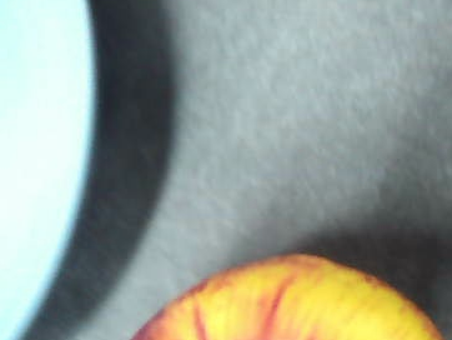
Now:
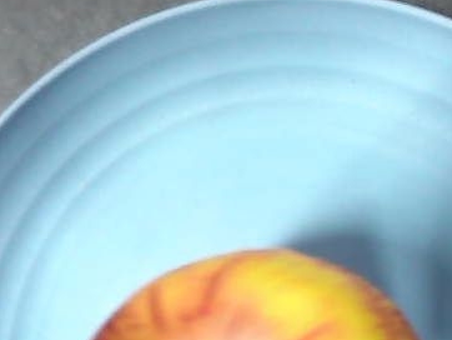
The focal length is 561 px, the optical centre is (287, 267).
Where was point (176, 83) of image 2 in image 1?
out of view
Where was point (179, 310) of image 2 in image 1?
moved
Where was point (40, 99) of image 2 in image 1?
out of view
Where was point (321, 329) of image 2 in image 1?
moved
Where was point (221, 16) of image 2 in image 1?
out of view
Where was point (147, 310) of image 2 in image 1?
moved
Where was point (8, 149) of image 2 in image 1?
out of view
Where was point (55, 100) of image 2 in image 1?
out of view
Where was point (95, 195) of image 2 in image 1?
out of view
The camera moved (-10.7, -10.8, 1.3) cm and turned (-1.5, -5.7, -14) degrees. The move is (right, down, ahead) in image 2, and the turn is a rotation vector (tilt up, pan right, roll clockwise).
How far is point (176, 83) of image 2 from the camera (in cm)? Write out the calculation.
Same point in image 1: out of view, so can't triangulate
Depth ~ 14.4 cm
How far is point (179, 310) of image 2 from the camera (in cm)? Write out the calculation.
Same point in image 1: it moved, so can't triangulate
Depth ~ 9.3 cm
